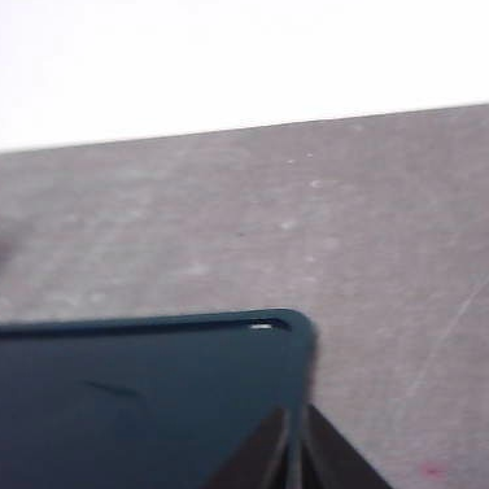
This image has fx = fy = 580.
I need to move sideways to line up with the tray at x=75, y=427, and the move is 12 centimeters left.
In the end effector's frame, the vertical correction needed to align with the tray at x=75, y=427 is 11 centimeters down.
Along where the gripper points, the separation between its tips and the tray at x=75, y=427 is 16 centimeters.
